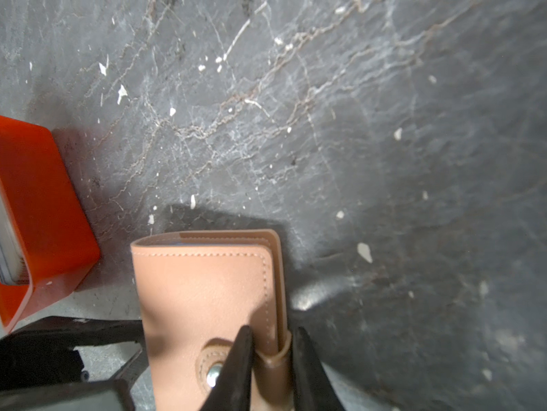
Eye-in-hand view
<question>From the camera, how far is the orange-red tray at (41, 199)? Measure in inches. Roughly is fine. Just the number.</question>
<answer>6</answer>
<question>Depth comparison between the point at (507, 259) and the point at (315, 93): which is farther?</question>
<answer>point at (315, 93)</answer>
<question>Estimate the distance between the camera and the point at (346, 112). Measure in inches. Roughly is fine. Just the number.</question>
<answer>3</answer>
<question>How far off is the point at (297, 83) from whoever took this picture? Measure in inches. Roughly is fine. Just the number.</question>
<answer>3</answer>
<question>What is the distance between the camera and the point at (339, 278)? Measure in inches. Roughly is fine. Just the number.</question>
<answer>3</answer>
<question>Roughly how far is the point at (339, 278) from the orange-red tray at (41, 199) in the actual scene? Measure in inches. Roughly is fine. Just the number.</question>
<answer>8</answer>
